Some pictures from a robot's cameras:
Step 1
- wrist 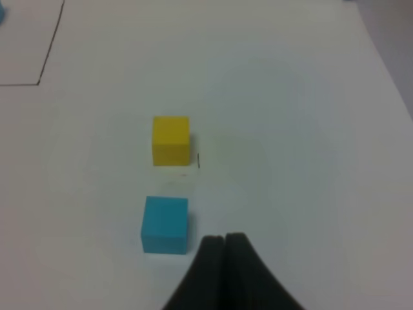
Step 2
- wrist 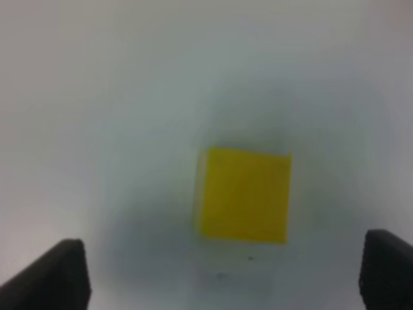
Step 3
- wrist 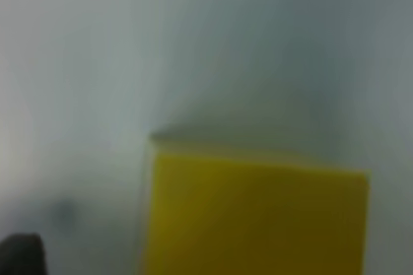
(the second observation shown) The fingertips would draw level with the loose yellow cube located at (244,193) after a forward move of 4.9 centimetres.
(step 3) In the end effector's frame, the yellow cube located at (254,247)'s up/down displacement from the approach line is 1.5 centimetres up.
